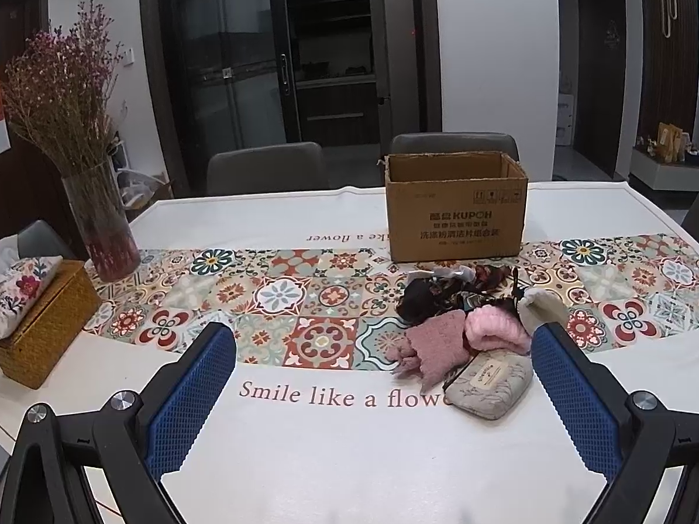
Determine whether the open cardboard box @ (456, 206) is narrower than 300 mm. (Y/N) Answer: Y
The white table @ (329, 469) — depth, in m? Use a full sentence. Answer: The white table @ (329, 469) is at a depth of 0.30 m.
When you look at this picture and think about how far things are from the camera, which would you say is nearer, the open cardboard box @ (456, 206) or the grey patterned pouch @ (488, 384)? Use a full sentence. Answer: From the camera's viewpoint, the closer of the open cardboard box @ (456, 206) and the grey patterned pouch @ (488, 384) is the grey patterned pouch.
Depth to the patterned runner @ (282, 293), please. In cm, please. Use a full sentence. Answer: Measured from the camera, the patterned runner @ (282, 293) is 56 cm away.
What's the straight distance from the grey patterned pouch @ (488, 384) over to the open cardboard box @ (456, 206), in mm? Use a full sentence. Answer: The open cardboard box @ (456, 206) lies at a distance from the grey patterned pouch @ (488, 384) of about 286 mm.
